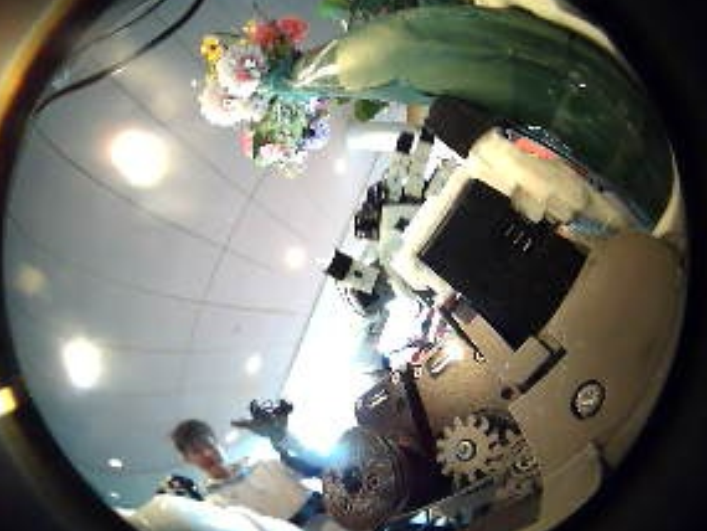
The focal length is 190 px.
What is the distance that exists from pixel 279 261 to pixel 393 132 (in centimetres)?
270.9

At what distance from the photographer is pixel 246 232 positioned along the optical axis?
1787mm

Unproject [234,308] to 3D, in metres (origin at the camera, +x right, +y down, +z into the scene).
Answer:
(-1.351, 0.514, 1.878)

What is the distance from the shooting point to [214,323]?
5.449 ft

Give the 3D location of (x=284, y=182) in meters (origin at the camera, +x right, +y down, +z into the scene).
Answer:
(-0.835, -0.999, 2.036)

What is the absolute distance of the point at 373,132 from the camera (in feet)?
8.966

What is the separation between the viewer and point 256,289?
2.131m

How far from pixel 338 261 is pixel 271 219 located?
215.1 centimetres

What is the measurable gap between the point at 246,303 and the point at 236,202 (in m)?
1.190

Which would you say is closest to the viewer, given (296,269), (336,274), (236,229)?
(336,274)

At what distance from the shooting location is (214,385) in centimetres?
173.9

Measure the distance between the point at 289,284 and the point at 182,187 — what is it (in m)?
1.886

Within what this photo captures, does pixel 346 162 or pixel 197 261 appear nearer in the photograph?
pixel 197 261

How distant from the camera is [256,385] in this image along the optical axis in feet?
8.024

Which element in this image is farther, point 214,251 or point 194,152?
point 214,251

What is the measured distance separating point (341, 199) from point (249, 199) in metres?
1.925

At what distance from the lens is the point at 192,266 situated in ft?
4.364

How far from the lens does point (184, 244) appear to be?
4.005 ft

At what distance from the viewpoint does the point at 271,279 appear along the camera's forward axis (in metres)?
2.319

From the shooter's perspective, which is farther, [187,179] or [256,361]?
[256,361]

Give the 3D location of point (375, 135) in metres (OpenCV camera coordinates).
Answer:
(0.402, -2.204, 2.739)

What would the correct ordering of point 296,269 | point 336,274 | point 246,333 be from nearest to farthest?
1. point 336,274
2. point 246,333
3. point 296,269

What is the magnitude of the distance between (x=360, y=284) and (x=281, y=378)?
3752 millimetres
